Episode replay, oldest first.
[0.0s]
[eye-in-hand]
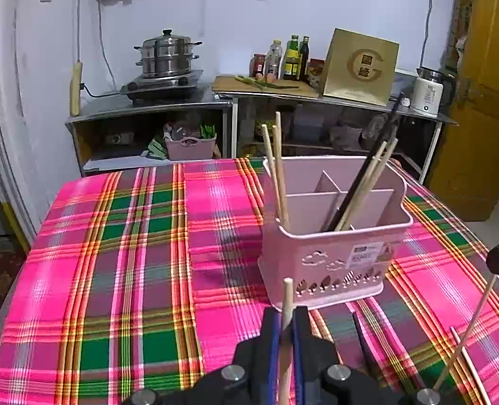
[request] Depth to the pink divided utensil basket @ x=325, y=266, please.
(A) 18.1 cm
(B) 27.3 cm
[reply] B
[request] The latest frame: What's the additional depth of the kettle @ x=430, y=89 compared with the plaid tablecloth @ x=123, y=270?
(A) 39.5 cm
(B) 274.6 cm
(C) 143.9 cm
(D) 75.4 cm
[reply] D
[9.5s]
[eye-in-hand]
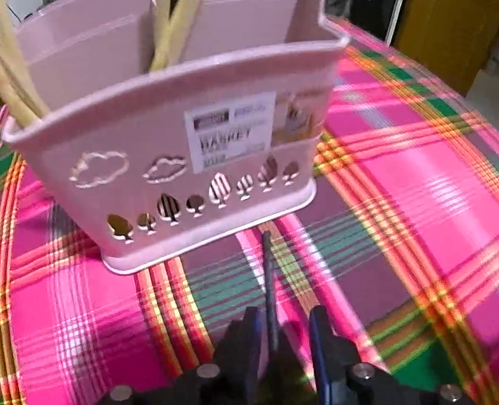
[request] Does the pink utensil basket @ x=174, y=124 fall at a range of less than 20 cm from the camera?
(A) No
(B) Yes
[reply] B
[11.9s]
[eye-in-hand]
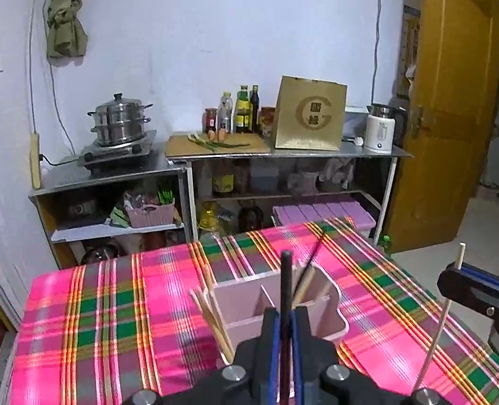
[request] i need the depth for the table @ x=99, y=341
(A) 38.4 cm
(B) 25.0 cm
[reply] A
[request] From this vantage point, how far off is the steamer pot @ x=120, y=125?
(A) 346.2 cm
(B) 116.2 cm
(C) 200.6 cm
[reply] B
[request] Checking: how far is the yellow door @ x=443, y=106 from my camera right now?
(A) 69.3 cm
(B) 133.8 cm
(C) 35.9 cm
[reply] B
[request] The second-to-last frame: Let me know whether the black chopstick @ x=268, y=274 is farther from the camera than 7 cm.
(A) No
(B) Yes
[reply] B
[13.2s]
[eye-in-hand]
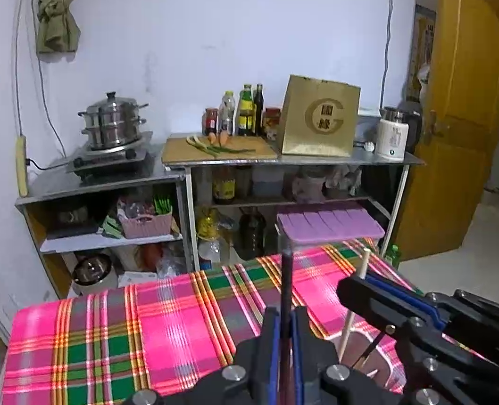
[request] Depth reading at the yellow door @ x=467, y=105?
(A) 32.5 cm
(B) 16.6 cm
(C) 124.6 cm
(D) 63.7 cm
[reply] C
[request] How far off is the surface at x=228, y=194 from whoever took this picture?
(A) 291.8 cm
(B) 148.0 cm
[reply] B
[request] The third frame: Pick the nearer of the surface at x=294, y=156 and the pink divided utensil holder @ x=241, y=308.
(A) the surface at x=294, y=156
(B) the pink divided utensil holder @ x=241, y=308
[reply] B
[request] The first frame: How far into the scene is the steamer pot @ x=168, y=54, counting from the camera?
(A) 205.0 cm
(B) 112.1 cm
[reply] B
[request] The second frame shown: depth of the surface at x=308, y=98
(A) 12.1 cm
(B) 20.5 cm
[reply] A
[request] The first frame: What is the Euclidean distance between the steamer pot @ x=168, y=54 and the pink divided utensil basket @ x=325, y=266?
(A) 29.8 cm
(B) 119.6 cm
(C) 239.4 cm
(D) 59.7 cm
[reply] B
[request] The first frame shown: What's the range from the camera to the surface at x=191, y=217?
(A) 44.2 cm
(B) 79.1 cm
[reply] A
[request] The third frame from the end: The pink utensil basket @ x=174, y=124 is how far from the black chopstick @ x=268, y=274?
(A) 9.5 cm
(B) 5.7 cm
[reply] A
